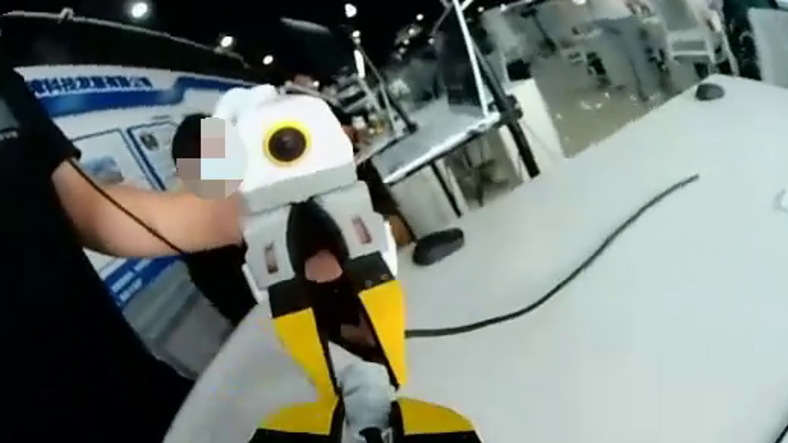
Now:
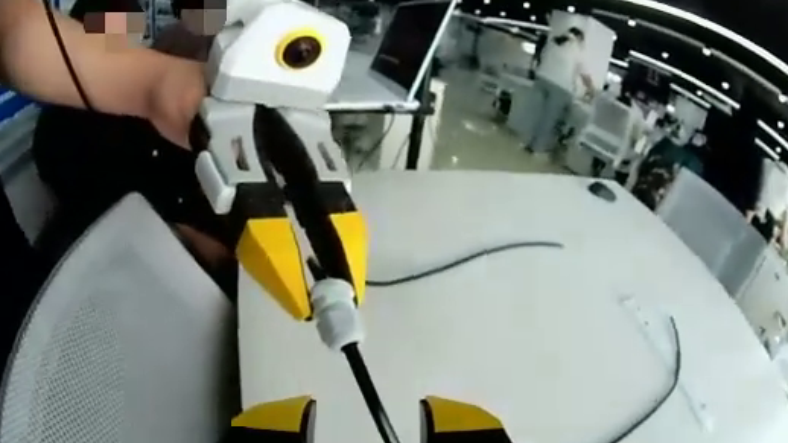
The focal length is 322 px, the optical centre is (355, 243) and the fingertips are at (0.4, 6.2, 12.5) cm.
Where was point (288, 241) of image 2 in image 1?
[311, 332]
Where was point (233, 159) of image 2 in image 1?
[265, 264]
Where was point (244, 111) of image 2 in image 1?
[277, 216]
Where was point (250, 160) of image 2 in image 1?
[280, 261]
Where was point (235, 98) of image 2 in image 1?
[264, 207]
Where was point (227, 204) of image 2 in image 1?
[267, 308]
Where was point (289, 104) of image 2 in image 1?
[313, 192]
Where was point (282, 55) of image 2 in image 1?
[272, 156]
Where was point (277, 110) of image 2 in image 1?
[311, 201]
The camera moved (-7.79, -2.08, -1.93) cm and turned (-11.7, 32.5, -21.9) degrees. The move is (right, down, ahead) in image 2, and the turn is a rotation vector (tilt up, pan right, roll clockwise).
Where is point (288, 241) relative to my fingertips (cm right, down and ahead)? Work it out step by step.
Match in image 1: (311, 332)
Lens distortion: small
With the camera's turn undone = (311, 332) rotated by (11.7, -32.5, 21.9) degrees = (63, 210)
Parallax in x = 63 - 288 = -225 px
Pixels from centre = 63 - 355 = -292 px
Depth = (focal length × move right - pixels from centre × move ahead) / parallax = (322 × (-7.79) - (-292) × (-1.93)) / (-225) = (-2508.38 - 563.56) / (-225) = -3071.94 / (-225) = 13.7 cm
Right of the camera = (x - centre x) × depth / focal length = (288 - 355) × 13.7 / 322 = -2.9 cm
Down from the camera = (y - centre y) × depth / focal length = (241 - 243) × 13.7 / 322 = -0.1 cm
Offset = (right, down, depth) - fingertips = (-2.9, -0.1, 13.7) - (0.4, 6.2, 12.5) = (-3.3, -6.3, 1.2) cm
Between the fingers? no
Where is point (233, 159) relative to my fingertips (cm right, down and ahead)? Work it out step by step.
Match in image 1: (265, 264)
Lens distortion: small
With the camera's turn undone = (265, 264) rotated by (11.7, -32.5, 21.9) degrees = (9, 93)
Parallax in x = 9 - 233 = -224 px
Pixels from centre = 9 - 355 = -346 px
Depth = (focal length × move right - pixels from centre × move ahead) / parallax = (322 × (-7.79) - (-346) × (-1.93)) / (-224) = (-2508.38 - 667.78) / (-224) = -3176.16 / (-224) = 14.2 cm
Right of the camera ≈ -5.8 cm
Down from the camera ≈ -4.0 cm
Offset = (right, down, depth) - fingertips = (-5.8, -4.0, 14.2) - (0.4, 6.2, 12.5) = (-6.2, -10.2, 1.7) cm
Between the fingers? no
